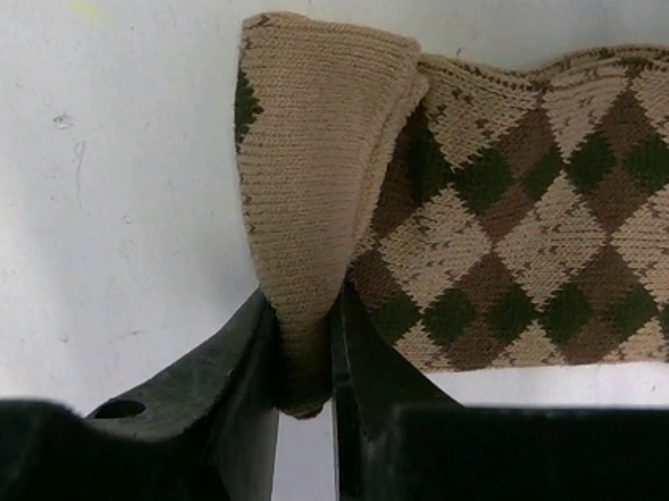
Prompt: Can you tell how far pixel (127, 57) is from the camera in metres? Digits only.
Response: 0.124

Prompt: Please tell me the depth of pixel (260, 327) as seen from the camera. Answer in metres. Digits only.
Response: 0.112

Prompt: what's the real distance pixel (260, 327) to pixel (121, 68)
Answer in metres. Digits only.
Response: 0.060

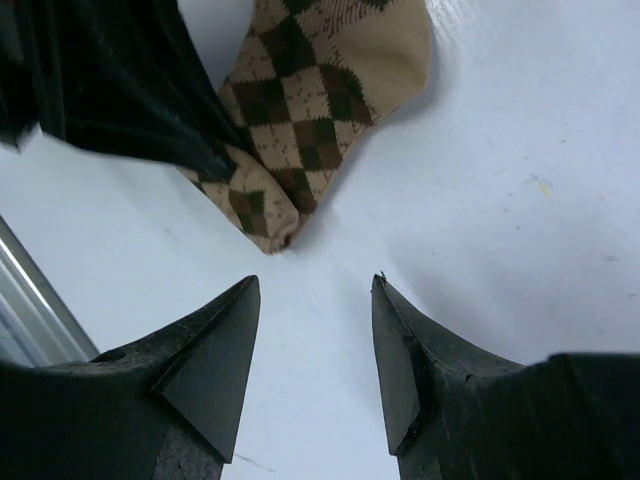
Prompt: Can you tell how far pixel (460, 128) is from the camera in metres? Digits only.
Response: 0.185

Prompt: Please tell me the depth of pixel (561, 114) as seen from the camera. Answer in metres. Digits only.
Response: 0.169

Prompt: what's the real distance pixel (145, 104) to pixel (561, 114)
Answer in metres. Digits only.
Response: 0.177

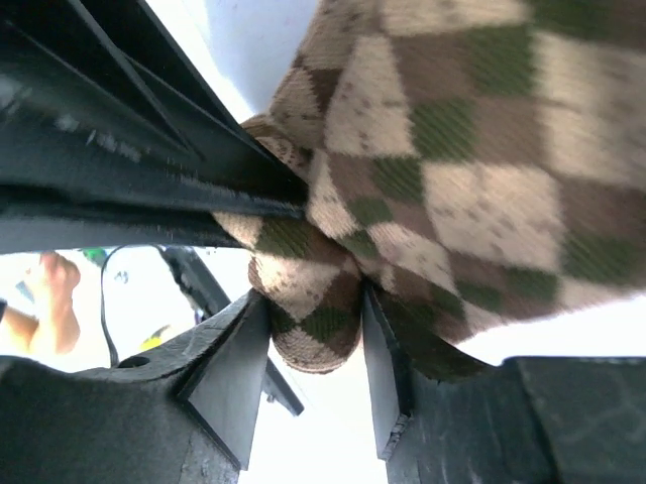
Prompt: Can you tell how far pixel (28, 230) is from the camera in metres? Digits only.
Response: 0.074

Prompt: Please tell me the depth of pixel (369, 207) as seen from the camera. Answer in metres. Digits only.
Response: 0.097

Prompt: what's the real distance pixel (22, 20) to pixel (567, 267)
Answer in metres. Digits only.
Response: 0.118

